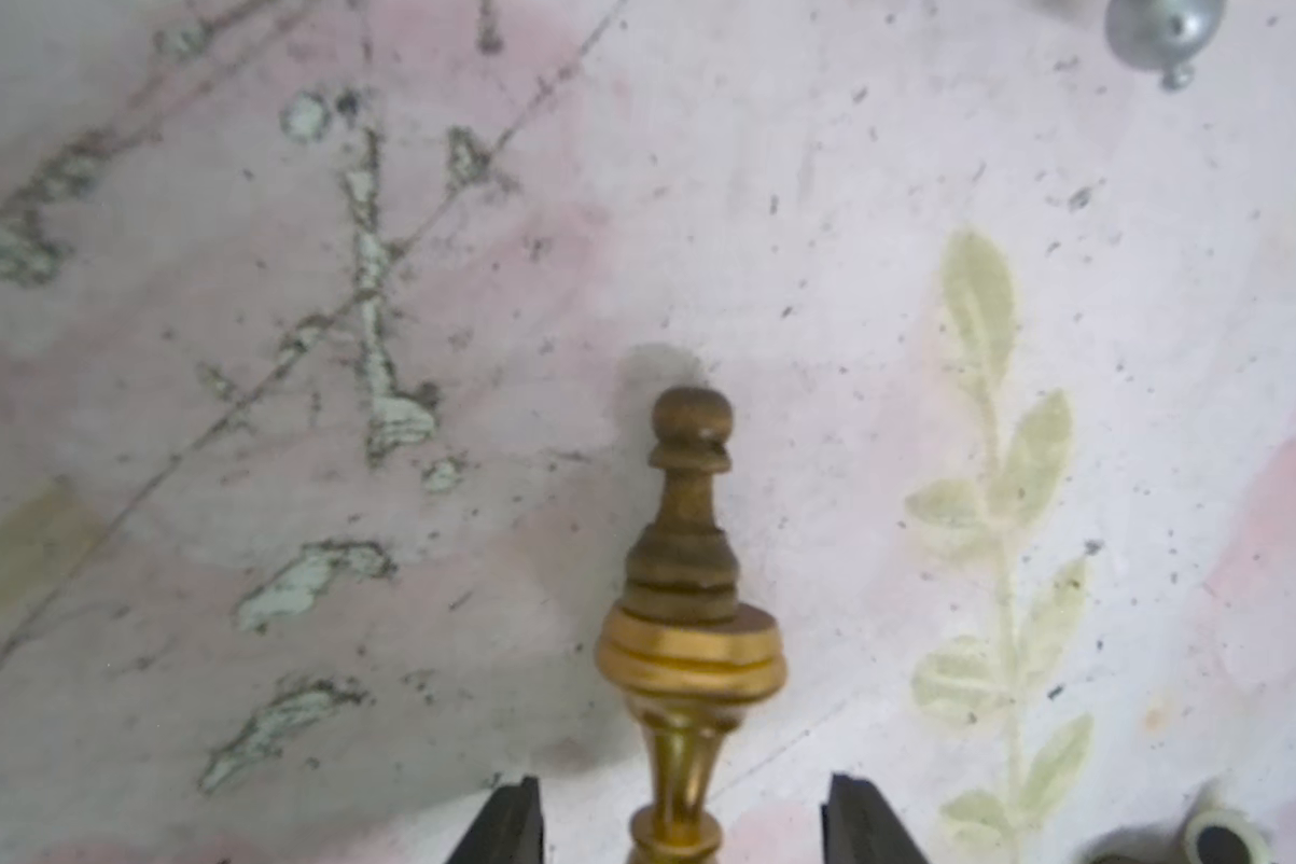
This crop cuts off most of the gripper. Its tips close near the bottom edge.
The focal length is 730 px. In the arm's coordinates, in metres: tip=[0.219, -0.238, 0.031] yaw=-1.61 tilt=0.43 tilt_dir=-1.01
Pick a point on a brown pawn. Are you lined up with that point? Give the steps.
Brown pawn: pixel (681, 504)
Going straight down, the gripper lands at: (686, 828)
Offset right in the picture: about 0.004 m
Offset up in the picture: about 0.038 m
Picture right, in the arm's axes = (cos(yaw), sin(yaw)) = (cos(-1.61), sin(-1.61)) = (-0.039, -0.999)
Picture up, in the arm's axes = (-sin(yaw), cos(yaw)) = (0.999, -0.039)
Move = offset right * picture right + offset up * picture up = 0.004 * (-0.039, -0.999) + 0.038 * (0.999, -0.039) = (0.038, -0.005) m
Target = tip + move = (0.219, -0.238) + (0.038, -0.005) = (0.257, -0.243) m
Length of the move = sqrt(0.038^2 + (-0.005)^2) = 0.038 m
Lined up (within 0.02 m)? 0.038 >= 0.02, so no
